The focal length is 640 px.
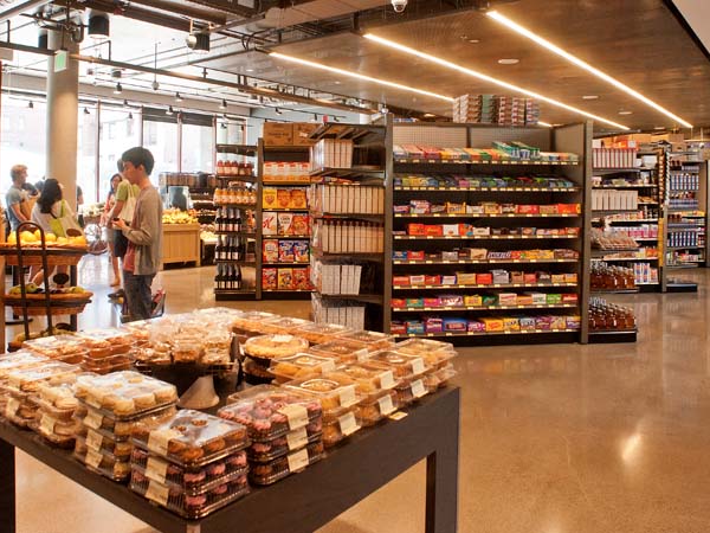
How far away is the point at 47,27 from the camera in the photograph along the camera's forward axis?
1046cm

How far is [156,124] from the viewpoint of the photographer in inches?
764

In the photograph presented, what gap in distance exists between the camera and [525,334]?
697 centimetres

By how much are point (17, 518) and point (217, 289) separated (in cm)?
666

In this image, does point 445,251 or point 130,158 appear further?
point 445,251

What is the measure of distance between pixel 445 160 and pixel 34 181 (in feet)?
47.9

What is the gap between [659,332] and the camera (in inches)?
308

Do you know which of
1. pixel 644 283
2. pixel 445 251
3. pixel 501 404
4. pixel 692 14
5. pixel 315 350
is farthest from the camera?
pixel 644 283

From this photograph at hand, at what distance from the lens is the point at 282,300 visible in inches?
377

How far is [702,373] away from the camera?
232 inches

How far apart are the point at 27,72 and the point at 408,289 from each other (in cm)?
1342

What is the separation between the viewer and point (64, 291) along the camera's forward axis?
498 cm

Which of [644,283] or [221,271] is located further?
[644,283]

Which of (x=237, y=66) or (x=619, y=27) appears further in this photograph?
(x=237, y=66)

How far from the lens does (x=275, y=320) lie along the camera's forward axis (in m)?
2.72

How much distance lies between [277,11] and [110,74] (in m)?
7.24

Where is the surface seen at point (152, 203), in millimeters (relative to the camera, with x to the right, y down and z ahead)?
(-1586, -494, 4928)

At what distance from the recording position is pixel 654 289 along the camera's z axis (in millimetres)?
11356

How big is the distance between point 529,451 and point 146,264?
314 centimetres

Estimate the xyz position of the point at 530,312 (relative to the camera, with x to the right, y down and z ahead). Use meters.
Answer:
(1.94, 0.50, 7.19)

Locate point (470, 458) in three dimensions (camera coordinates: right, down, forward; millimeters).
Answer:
(663, 1110, 3735)

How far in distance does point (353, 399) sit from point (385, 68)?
37.2 ft

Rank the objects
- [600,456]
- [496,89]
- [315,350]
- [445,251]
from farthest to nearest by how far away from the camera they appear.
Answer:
[496,89], [445,251], [600,456], [315,350]
